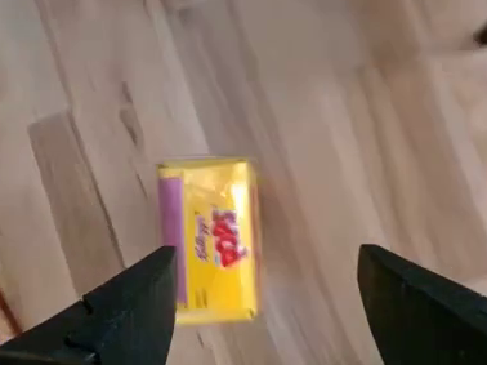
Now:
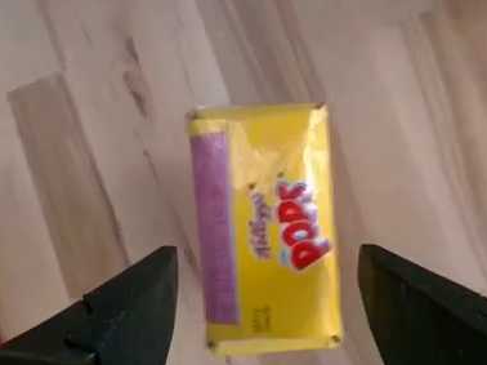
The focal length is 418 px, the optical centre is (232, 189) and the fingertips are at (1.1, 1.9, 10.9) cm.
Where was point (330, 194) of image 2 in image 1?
[250, 217]
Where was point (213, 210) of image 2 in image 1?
[171, 228]
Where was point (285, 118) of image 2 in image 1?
[219, 168]
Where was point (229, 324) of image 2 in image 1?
[181, 302]
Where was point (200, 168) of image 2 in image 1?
[163, 200]
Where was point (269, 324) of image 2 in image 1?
[206, 303]
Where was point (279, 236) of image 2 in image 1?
[213, 245]
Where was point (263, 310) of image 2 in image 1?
[202, 294]
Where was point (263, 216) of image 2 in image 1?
[203, 232]
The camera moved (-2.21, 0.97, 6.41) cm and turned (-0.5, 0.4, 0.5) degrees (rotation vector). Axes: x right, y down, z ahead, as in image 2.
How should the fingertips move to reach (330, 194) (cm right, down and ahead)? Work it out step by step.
Match in image 1: (250, 217)
Lens distortion: small
Without the rotation = (250, 217) rotated by (0.5, -0.4, -0.5) degrees = (247, 213)
Shift in x = 247 - 330 = -83 px
Pixels from centre = 247 - 232 = 15 px
Depth = (focal length * move right - pixels from centre * move ahead) / shift = (418 * (-2.21) - 15 * 6.41) / (-83) = (-923.78 - 96.15) / (-83) = -1019.93 / (-83) = 12.3 cm
Right of the camera = (x - centre x) * depth / focal length = (330 - 232) * 12.3 / 418 = 2.9 cm
Down from the camera = (y - centre y) * depth / focal length = (194 - 189) * 12.3 / 418 = 0.1 cm
Offset = (right, down, depth) - fingertips = (2.9, 0.1, 12.3) - (1.1, 1.9, 10.9) = (1.8, -1.8, 1.4) cm
Is that point where the fingertips would close? no
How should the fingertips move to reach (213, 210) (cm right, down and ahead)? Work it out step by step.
Match in image 1: (171, 228)
Lens distortion: small
Without the rotation = (171, 228) rotated by (0.5, -0.4, -0.5) degrees = (168, 225)
Shift in x = 168 - 213 = -45 px
Pixels from centre = 168 - 232 = -64 px
Depth = (focal length * move right - pixels from centre * move ahead) / shift = (418 * (-2.21) - (-64) * 6.41) / (-45) = (-923.78 - (-410.24)) / (-45) = -513.54 / (-45) = 11.4 cm
Right of the camera = (x - centre x) * depth / focal length = (213 - 232) * 11.4 / 418 = -0.5 cm
Down from the camera = (y - centre y) * depth / focal length = (210 - 189) * 11.4 / 418 = 0.6 cm
Offset = (right, down, depth) - fingertips = (-0.5, 0.6, 11.4) - (1.1, 1.9, 10.9) = (-1.6, -1.3, 0.5) cm
Is that point where the fingertips would close? maybe
